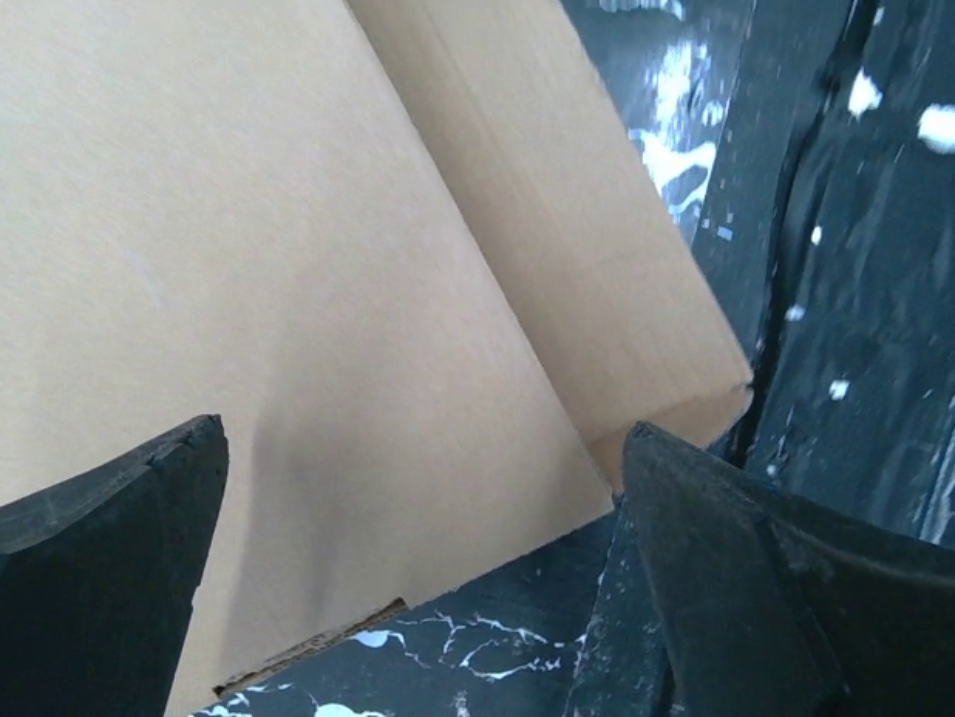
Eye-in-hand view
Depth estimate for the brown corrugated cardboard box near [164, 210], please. 6.6 in
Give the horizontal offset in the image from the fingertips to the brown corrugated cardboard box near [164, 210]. left 2.6 in
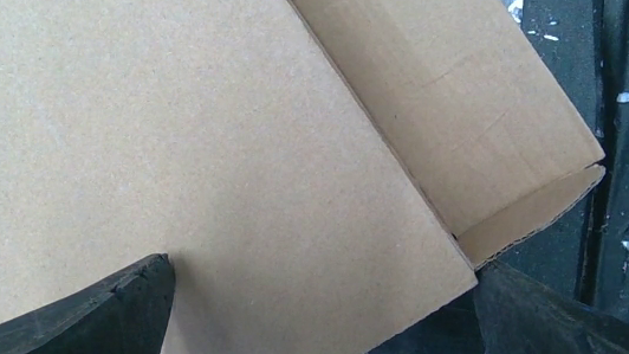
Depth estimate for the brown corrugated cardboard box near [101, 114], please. 5.7 in
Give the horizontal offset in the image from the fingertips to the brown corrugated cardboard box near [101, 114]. left 2.5 in
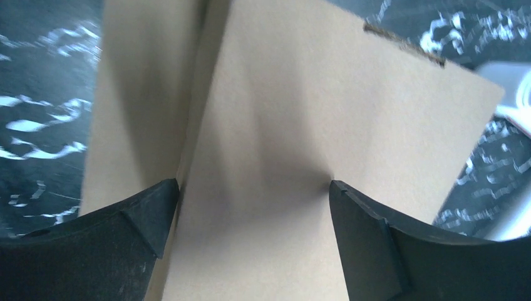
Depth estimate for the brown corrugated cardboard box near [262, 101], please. 4.9 in
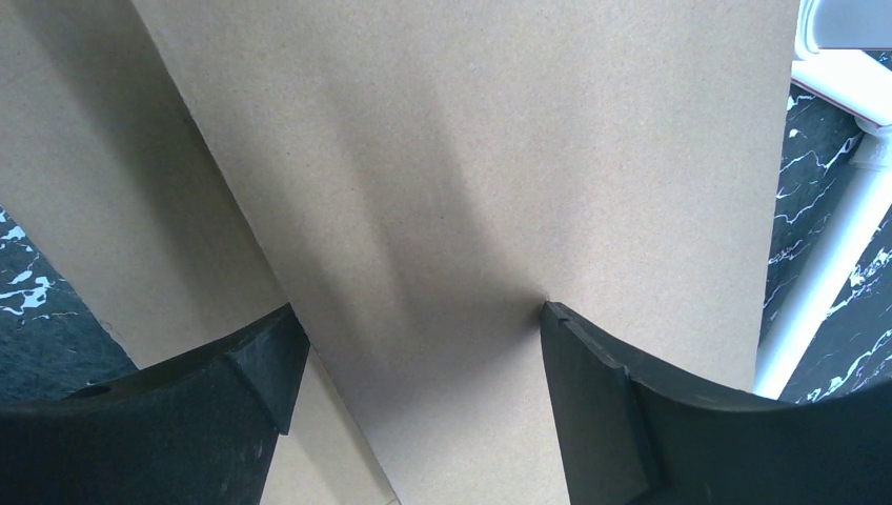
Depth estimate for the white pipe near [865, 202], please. 11.4 in
